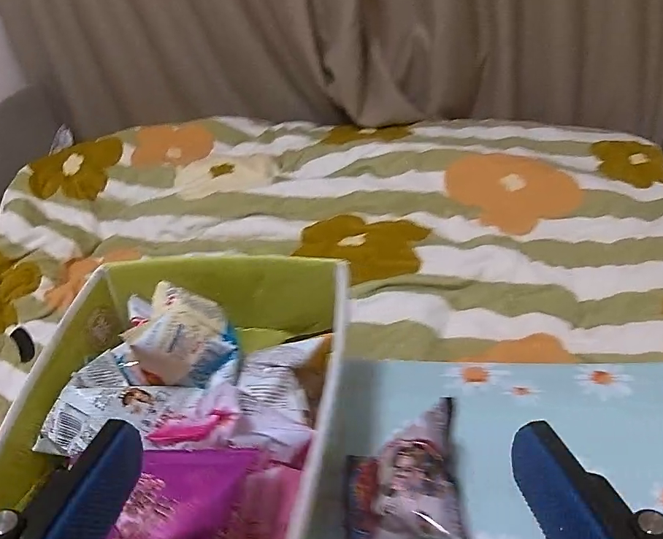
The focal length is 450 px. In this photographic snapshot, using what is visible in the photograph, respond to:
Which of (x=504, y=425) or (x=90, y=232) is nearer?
(x=504, y=425)

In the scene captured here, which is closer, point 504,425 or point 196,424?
point 196,424

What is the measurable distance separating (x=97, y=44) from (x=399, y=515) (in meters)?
1.584

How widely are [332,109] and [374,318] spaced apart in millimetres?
906

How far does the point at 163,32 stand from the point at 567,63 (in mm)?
1261

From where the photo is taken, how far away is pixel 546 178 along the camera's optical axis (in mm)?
879

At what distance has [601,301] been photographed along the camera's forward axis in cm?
66.1

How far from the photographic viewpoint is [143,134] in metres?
1.222

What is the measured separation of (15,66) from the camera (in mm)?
1213

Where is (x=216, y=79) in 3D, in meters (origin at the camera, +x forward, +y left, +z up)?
(1.349, 0.373, 0.631)

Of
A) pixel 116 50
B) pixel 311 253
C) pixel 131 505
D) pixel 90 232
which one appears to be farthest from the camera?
pixel 116 50

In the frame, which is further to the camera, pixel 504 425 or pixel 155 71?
pixel 155 71

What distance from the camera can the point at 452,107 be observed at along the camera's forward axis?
126.8cm

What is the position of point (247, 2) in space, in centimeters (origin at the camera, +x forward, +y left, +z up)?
(116.3, 24.7, 81.0)

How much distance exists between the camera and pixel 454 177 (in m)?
0.935

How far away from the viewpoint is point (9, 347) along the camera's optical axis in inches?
29.97

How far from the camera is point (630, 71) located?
1.056 metres

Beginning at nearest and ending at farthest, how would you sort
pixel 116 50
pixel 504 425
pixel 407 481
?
1. pixel 407 481
2. pixel 504 425
3. pixel 116 50

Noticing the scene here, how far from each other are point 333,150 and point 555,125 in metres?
0.667

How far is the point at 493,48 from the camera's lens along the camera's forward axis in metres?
1.151

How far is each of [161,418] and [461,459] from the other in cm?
24.1

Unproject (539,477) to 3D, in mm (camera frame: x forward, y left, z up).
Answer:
(89, -49, -48)

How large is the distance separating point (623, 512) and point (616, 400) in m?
0.362
